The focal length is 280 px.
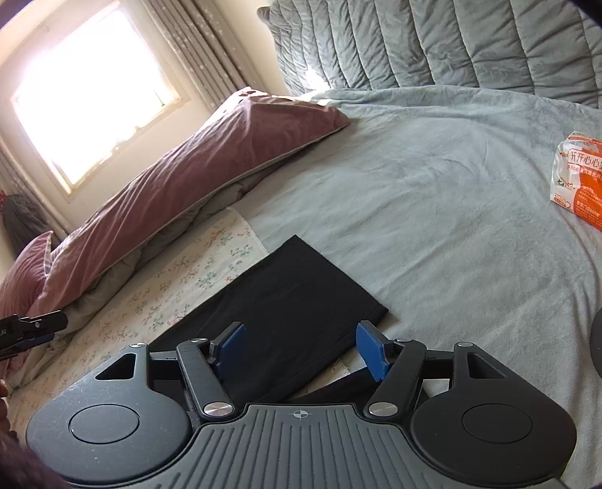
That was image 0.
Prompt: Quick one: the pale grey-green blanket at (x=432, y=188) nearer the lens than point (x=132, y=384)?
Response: no

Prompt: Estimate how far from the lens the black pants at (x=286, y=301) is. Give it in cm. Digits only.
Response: 34.7

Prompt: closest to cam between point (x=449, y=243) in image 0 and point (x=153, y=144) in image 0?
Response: point (x=449, y=243) in image 0

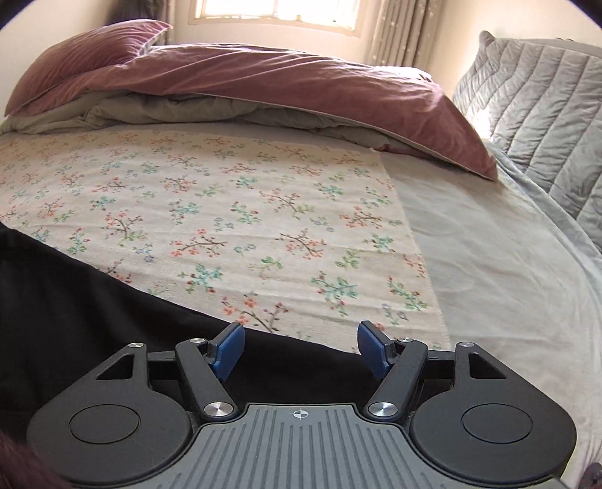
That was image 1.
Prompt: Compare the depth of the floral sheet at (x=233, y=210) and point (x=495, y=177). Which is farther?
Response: point (x=495, y=177)

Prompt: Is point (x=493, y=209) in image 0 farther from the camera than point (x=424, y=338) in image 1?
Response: yes

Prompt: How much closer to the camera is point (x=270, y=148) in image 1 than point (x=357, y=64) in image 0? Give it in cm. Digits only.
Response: 20.8

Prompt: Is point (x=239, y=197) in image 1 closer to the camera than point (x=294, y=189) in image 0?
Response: yes

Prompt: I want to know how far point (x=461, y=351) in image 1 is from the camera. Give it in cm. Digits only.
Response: 7.8

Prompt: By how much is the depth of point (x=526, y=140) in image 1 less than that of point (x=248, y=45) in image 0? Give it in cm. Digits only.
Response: 115.3

